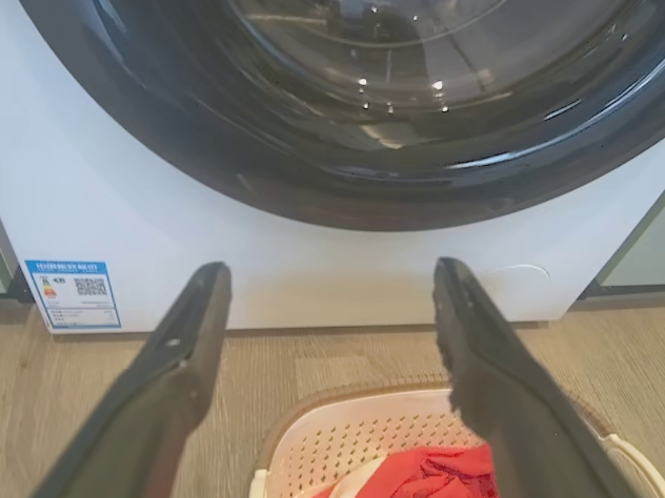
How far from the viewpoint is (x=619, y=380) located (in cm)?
65.4

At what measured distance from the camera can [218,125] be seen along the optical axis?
13.34 inches

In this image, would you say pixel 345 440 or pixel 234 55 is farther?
pixel 345 440

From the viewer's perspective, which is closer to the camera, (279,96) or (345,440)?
(279,96)

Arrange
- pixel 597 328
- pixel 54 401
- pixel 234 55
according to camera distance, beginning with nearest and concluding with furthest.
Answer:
pixel 234 55, pixel 54 401, pixel 597 328

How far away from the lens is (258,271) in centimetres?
50.3

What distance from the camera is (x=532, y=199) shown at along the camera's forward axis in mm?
407

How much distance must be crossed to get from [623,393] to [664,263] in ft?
0.561

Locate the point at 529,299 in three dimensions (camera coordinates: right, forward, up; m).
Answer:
(0.236, 0.614, -0.061)

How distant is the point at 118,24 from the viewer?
28.4cm

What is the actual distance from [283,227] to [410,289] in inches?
6.97

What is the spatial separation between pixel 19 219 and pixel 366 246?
0.295 meters

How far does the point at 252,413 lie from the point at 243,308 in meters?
0.109

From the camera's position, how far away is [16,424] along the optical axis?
1.683 ft

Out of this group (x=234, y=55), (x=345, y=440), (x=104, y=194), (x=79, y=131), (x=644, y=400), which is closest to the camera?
(x=234, y=55)

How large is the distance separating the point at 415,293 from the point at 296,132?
0.898 feet

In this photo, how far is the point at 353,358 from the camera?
0.612 m

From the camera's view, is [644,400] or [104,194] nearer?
[104,194]

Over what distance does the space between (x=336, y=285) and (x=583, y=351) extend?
37.0cm

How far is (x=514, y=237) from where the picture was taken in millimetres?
510

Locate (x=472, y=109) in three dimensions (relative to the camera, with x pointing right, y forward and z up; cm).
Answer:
(10.3, 37.1, 10.3)

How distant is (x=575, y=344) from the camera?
2.239 feet

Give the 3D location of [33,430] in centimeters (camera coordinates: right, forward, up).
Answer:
(-29.1, 51.2, -17.6)
